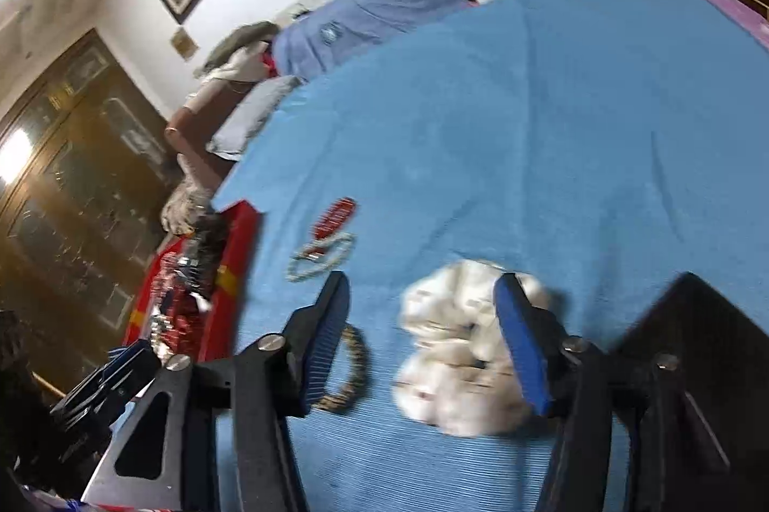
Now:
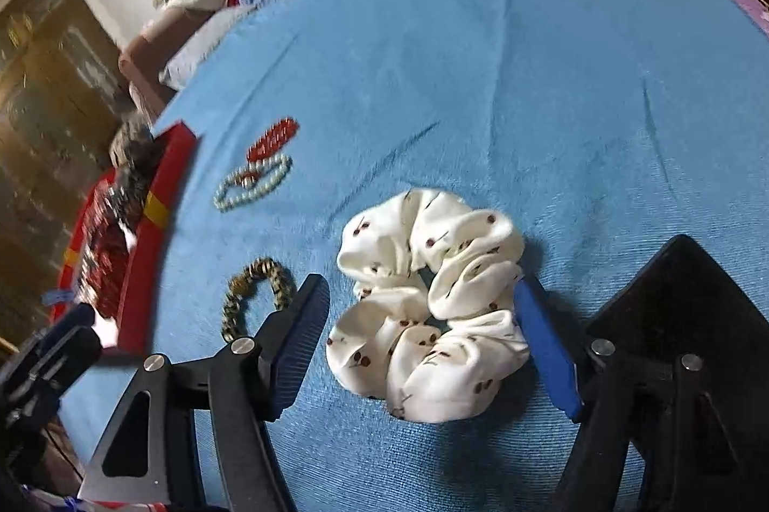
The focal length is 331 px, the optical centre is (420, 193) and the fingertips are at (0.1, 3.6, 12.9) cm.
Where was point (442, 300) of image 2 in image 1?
[484, 347]
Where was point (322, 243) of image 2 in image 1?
[384, 307]
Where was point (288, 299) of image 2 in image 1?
[359, 354]
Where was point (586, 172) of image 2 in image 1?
[603, 227]
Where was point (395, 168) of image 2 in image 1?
[443, 240]
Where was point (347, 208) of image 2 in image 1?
[404, 277]
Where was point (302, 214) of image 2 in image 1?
[366, 284]
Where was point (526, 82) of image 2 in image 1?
[550, 145]
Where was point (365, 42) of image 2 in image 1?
[405, 117]
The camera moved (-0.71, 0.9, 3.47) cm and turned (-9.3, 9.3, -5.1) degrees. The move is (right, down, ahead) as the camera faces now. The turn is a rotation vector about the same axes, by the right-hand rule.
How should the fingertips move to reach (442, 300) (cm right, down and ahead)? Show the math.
Same point in image 1: (484, 347)
Lens distortion: too large to triangulate
Estimated depth ≈ 10.4 cm
Right of the camera = (x − centre x) × depth / focal length = (442 − 420) × 10.4 / 331 = 0.7 cm
Down from the camera = (y − centre y) × depth / focal length = (300 − 193) × 10.4 / 331 = 3.4 cm
From the fingertips = (right, down, depth) − fingertips = (0.7, 3.4, 10.4) − (0.1, 3.6, 12.9) = (0.6, -0.2, -2.5) cm
Is that point where the fingertips would close? yes
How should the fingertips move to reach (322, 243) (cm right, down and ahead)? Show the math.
Same point in image 1: (384, 307)
Lens distortion: small
Corrected for the turn = (384, 307) rotated by (9.3, -9.3, 5.1) degrees = (323, 246)
Disparity in y = 246 − 243 = 3 px, too small to triangulate
Estimated depth ≈ 17.4 cm
Right of the camera ≈ -5.4 cm
Down from the camera ≈ 2.8 cm
From the fingertips = (right, down, depth) − fingertips = (-5.4, 2.8, 17.4) − (0.1, 3.6, 12.9) = (-5.5, -0.8, 4.5) cm
Is that point where the fingertips would close? no
